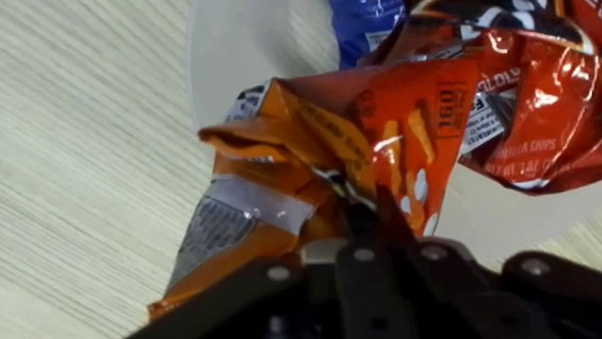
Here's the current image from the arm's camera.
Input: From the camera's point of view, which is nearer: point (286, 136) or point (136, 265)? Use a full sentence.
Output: From the camera's viewpoint, the closer of point (286, 136) and point (136, 265) is point (286, 136).
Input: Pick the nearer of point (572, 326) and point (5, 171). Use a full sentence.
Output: Between point (5, 171) and point (572, 326), the nearer to the camera turns out to be point (572, 326).
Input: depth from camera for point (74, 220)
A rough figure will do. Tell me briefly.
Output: The image puts point (74, 220) at a depth of 35 centimeters.
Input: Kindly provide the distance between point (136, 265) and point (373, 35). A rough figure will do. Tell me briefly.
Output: The distance of point (136, 265) from point (373, 35) is about 20 centimeters.
